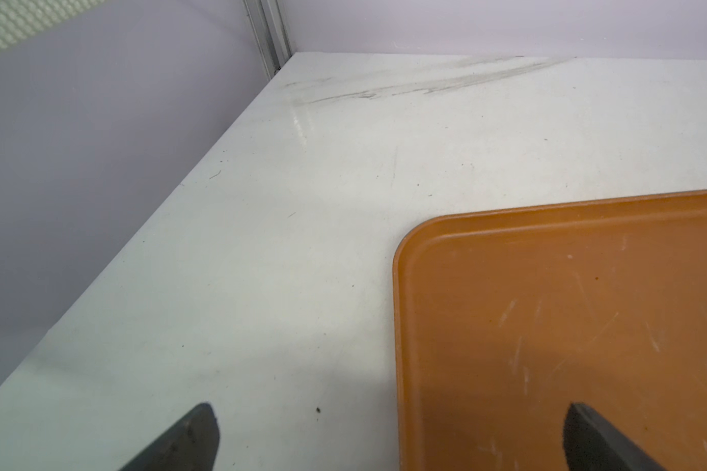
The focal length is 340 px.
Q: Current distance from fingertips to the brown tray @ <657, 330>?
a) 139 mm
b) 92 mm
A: a
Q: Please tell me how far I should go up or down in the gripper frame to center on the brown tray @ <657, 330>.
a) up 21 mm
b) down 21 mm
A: b
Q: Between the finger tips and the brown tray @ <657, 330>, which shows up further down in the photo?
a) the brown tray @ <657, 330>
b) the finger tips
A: b
